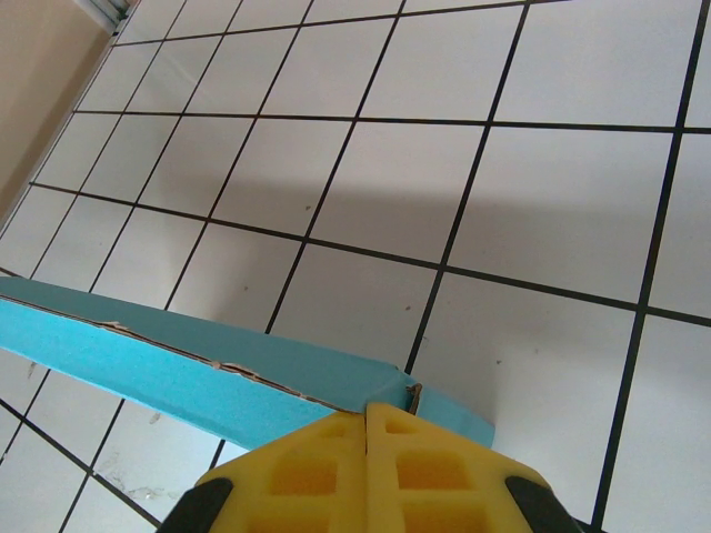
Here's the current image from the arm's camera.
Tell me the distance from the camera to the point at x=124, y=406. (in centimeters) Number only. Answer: 31.6
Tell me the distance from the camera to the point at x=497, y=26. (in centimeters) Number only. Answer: 30.2
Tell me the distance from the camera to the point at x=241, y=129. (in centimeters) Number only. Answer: 37.7
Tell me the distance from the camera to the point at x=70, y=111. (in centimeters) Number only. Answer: 54.0
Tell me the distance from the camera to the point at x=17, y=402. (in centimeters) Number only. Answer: 36.8
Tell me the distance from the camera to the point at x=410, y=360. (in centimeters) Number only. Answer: 24.1
